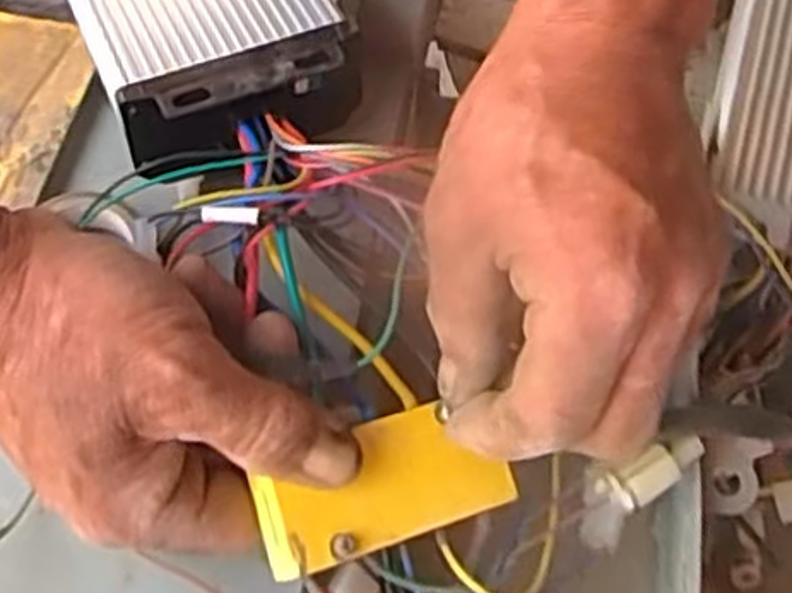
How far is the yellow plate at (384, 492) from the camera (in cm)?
33.3
